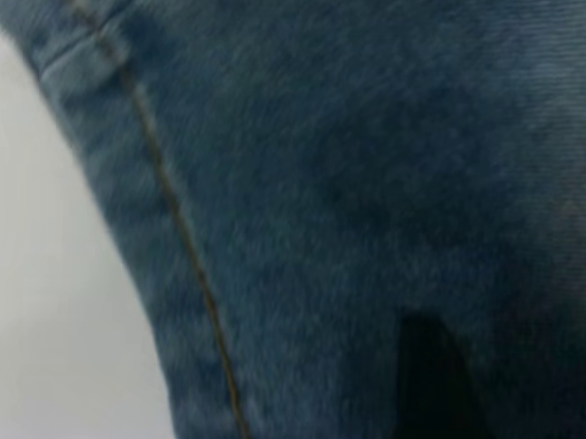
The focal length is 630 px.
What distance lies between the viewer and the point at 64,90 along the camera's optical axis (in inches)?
6.80

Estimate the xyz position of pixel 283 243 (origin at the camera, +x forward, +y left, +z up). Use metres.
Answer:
(0.152, 0.002, -0.006)

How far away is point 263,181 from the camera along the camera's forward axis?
15.4cm

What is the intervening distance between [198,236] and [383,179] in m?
0.051

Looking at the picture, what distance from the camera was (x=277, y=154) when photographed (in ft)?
0.501

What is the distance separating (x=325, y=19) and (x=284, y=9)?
11 mm

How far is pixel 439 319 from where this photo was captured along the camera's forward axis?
0.136 m

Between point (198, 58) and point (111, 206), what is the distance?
46mm

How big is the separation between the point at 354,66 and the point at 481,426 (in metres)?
0.086

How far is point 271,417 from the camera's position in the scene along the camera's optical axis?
6.03 inches

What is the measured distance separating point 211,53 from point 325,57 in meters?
0.030

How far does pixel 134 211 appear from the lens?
0.557ft

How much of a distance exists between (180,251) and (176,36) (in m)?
0.055

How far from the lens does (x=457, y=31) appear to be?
13.6 cm

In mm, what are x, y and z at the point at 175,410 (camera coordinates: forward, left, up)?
(168, 31, -50)

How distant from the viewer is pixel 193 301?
0.544 ft

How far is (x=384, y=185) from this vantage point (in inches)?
5.61

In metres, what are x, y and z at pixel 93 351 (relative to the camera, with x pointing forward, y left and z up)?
(0.175, 0.055, -0.036)
